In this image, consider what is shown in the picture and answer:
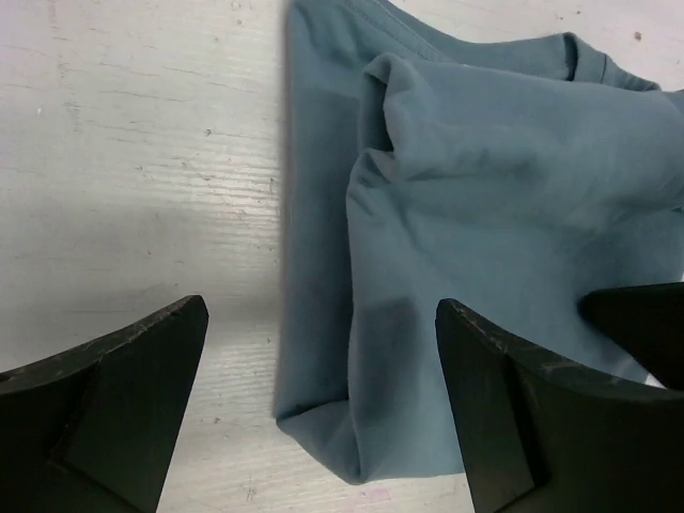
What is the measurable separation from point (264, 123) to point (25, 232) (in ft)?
0.371

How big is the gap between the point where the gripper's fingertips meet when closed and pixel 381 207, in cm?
4.8

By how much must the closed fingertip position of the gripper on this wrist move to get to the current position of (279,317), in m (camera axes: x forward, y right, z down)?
(0.063, -0.022, 0.012)

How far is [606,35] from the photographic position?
274 mm

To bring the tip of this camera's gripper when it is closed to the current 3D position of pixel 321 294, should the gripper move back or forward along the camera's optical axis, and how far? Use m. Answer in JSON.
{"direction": "forward", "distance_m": 0.058}

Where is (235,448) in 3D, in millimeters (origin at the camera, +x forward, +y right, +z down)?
(210, -49, 94)

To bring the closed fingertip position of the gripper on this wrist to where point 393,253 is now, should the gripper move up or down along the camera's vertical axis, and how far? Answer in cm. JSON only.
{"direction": "up", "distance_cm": 1.9}

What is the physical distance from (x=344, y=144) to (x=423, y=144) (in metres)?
0.063

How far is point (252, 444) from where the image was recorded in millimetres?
213

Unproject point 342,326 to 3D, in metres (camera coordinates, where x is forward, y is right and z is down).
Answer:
(0.210, 0.004, 0.033)

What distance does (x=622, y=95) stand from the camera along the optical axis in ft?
0.607

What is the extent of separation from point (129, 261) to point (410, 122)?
0.134 metres

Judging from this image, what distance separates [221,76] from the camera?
194mm

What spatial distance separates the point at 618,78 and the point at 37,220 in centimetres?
33.3

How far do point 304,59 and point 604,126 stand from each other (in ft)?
0.452

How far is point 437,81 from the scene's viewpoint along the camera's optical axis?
0.517 feet

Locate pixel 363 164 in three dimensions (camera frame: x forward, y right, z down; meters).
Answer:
(0.163, 0.012, -0.038)

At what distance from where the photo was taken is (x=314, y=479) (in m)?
0.226

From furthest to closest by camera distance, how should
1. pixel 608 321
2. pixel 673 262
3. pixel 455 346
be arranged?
pixel 673 262 → pixel 608 321 → pixel 455 346

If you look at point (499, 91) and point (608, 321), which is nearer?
point (499, 91)

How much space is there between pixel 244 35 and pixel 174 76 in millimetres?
38

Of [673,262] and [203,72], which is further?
[673,262]

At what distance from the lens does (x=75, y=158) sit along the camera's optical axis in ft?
0.578

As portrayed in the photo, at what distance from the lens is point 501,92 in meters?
0.166

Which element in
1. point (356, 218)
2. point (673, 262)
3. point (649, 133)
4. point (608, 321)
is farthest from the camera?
point (673, 262)

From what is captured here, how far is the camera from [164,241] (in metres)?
0.191

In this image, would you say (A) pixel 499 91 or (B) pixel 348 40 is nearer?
(A) pixel 499 91
